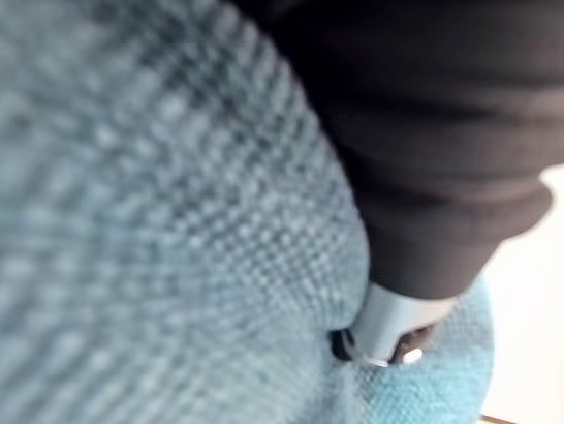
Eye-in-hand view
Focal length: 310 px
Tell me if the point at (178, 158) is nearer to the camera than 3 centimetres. no
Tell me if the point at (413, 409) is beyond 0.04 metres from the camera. yes
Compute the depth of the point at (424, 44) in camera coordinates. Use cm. Relative to the camera, the point at (424, 44) sits at a depth of 4.4 centimetres.
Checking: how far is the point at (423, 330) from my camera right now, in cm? From the viewpoint of this photo, the point at (423, 330) is 7.7 centimetres away.
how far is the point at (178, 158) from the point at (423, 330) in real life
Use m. From the point at (423, 330) to the point at (178, 158) it is 0.071 metres.
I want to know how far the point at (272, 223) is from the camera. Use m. From where the picture was taken, the point at (272, 223) is about 0.048 metres away.
